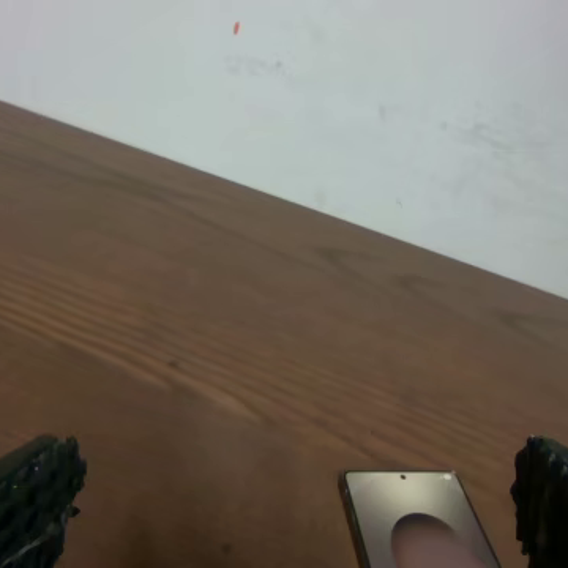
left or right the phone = right
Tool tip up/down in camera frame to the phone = down
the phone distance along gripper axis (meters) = 0.124
